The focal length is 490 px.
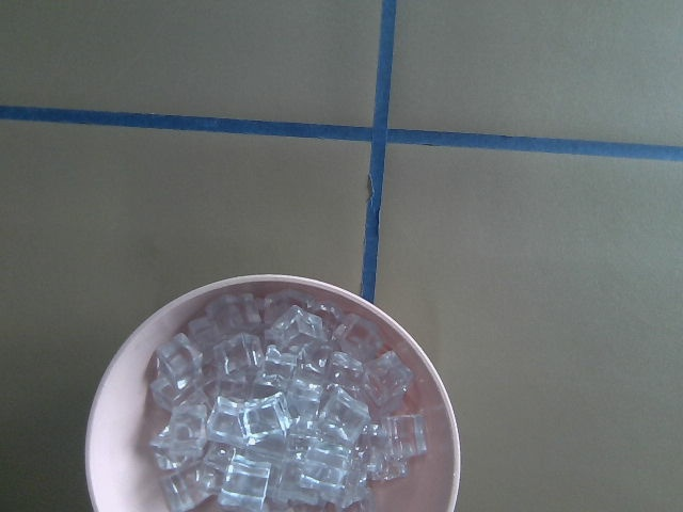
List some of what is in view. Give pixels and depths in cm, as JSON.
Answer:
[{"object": "ice", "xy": [283, 410], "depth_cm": 30.2}, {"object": "bowl", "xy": [123, 373], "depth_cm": 27.5}]

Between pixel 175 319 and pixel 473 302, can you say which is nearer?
pixel 175 319

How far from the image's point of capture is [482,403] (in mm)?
355

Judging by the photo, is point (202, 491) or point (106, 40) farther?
point (106, 40)

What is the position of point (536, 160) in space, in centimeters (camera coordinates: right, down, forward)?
(13.7, -6.7, 35.0)

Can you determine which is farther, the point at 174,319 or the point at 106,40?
the point at 106,40

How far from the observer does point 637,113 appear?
13.64 inches

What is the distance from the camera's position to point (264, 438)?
30.1cm

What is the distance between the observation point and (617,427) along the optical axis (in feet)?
1.159

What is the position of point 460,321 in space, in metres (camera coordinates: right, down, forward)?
(0.084, 0.048, 0.354)

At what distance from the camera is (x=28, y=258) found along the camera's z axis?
1.190 ft

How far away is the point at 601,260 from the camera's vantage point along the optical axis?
35.0 cm

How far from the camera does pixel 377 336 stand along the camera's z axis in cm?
30.5

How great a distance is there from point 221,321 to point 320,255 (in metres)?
0.092

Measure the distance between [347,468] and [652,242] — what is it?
0.859ft

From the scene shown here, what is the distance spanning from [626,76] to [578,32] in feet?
0.150

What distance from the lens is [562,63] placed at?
347 mm

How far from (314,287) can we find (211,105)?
0.175 metres
